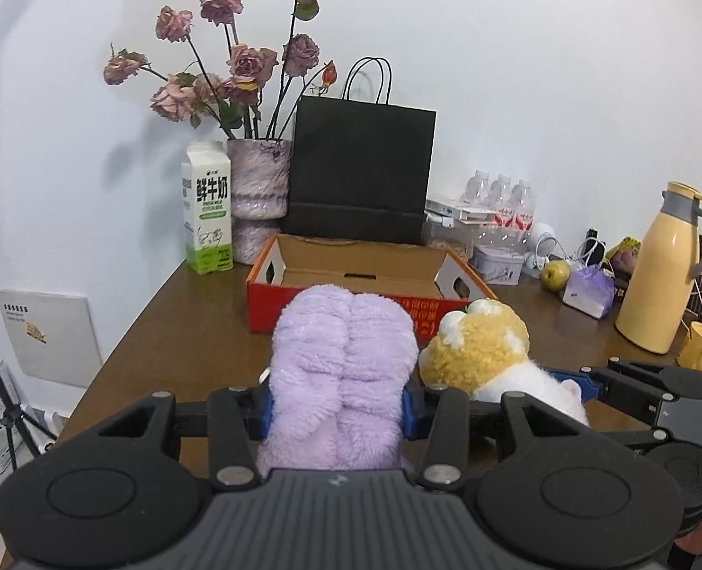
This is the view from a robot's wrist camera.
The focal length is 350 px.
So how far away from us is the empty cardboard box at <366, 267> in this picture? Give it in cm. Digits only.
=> 63.9
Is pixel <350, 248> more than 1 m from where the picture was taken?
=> No
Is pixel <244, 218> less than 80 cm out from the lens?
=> Yes
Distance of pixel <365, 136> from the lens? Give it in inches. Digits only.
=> 23.1
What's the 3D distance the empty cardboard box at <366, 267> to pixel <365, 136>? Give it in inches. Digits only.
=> 9.3
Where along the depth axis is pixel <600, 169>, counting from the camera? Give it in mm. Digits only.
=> 754
